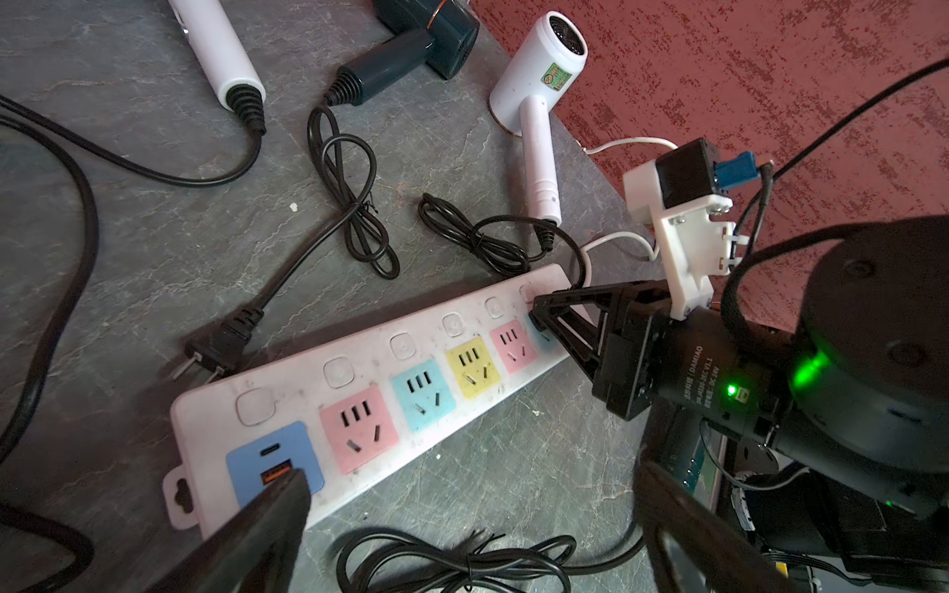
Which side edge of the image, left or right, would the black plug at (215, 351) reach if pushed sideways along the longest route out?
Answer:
Right.
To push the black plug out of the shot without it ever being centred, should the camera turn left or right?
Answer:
Right.
